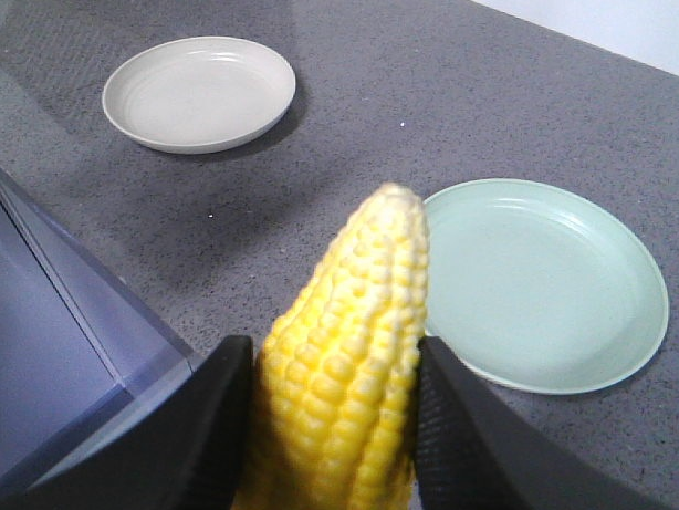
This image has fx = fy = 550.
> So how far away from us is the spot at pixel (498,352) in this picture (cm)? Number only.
38.6
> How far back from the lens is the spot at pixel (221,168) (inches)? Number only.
20.4
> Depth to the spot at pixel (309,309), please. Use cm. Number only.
11.1
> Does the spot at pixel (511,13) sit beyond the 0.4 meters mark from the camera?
Yes
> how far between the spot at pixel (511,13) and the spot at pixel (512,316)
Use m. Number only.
0.484
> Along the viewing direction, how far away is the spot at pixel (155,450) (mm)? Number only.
74
